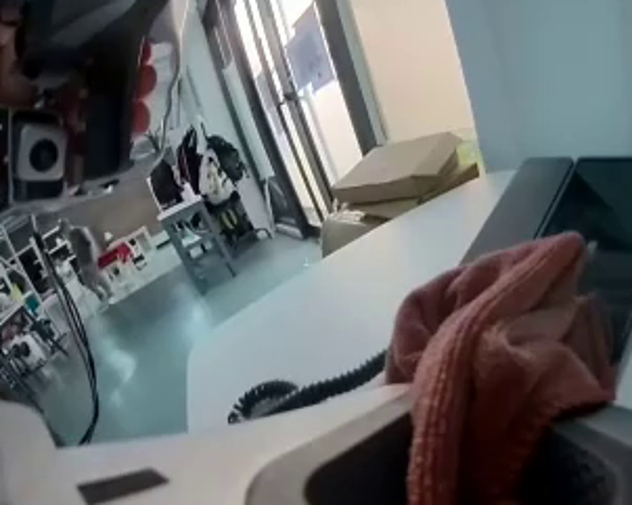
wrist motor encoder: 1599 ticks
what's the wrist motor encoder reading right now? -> the wrist motor encoder reads 1599 ticks.
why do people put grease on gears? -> grease cuts down friction and wear so the gears run smoothly and last longer.
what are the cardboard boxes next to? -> they're next to the glass door, at the far end of the white table.
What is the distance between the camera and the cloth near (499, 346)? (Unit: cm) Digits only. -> 7.0
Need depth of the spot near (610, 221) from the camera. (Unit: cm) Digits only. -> 11.9
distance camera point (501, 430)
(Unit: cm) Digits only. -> 6.8
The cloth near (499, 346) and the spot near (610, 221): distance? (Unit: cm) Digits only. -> 12.7
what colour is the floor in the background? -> grey with a blue-green tint
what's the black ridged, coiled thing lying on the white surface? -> it looks like a coiled black cable or hose.
